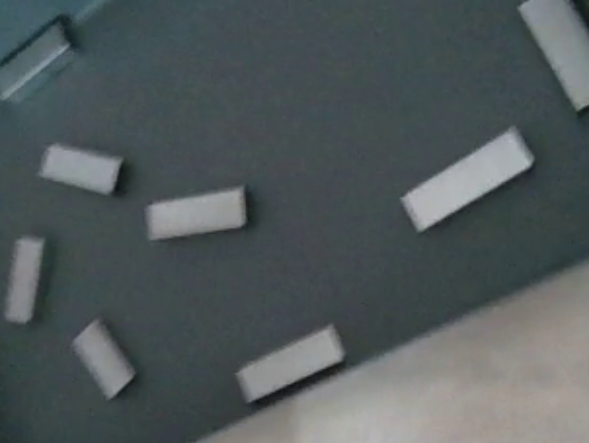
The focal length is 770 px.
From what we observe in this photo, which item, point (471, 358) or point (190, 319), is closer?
point (471, 358)

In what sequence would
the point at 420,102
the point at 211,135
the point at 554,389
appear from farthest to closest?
the point at 211,135
the point at 420,102
the point at 554,389

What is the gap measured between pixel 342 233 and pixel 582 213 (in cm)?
7.2

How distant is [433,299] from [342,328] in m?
0.030

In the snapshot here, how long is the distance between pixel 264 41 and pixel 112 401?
138mm

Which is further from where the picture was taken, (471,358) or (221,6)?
(221,6)

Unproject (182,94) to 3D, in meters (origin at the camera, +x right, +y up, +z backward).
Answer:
(-0.041, 0.045, -0.282)

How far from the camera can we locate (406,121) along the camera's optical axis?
246mm

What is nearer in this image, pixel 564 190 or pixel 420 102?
pixel 564 190

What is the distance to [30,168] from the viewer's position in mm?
306

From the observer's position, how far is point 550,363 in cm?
21.6

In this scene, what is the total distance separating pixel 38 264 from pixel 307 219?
11.2 cm

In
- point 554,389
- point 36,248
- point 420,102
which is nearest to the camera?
point 554,389

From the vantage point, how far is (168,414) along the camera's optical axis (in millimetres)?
261

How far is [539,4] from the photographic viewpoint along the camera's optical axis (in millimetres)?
234

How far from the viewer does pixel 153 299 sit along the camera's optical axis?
272 millimetres

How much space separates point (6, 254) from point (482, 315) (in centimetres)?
18.8

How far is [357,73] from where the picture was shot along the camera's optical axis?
255 mm

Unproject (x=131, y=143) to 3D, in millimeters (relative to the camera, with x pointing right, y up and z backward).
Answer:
(-60, 28, -287)

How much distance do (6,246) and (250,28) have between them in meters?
0.129

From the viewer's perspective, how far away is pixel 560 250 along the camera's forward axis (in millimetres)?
220

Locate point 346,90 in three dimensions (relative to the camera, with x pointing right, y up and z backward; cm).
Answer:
(1.7, 4.2, -25.6)

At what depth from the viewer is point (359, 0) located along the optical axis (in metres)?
0.260
